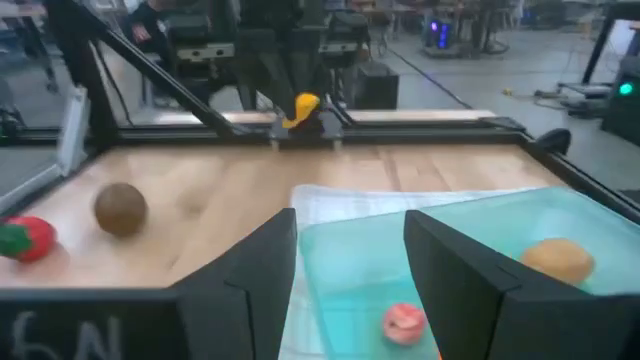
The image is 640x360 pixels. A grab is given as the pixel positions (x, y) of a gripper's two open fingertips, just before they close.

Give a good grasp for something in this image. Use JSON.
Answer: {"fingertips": [[86, 227], [157, 203]]}

